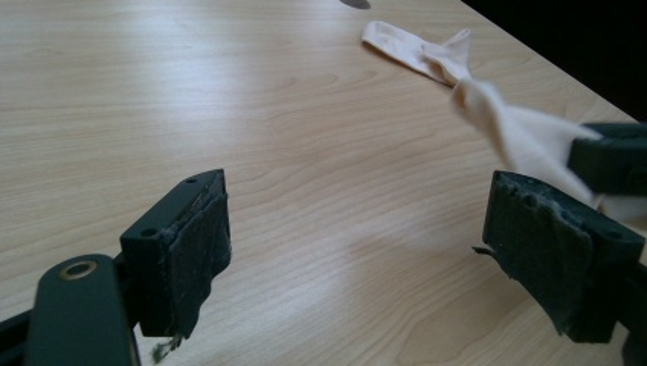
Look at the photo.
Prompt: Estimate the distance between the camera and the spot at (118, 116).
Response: Looking through the camera, the spot at (118, 116) is about 21.2 centimeters away.

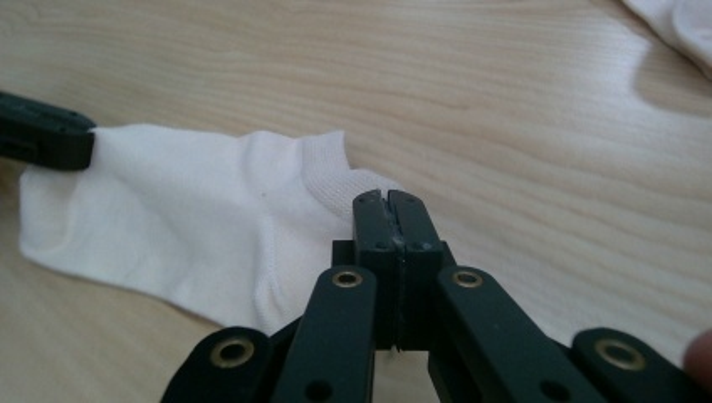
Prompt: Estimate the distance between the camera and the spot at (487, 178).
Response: Looking through the camera, the spot at (487, 178) is about 14.7 centimeters away.

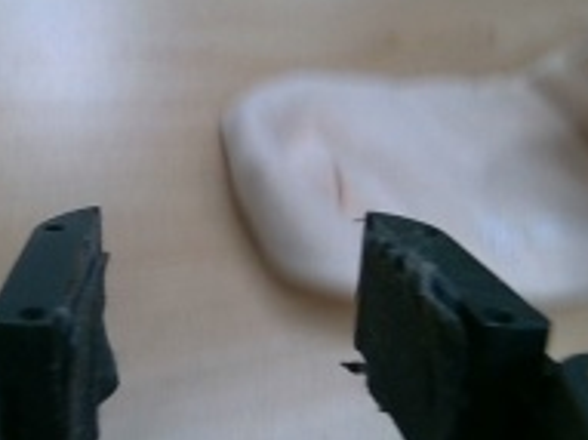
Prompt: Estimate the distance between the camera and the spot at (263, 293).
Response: Looking through the camera, the spot at (263, 293) is about 14.9 centimeters away.

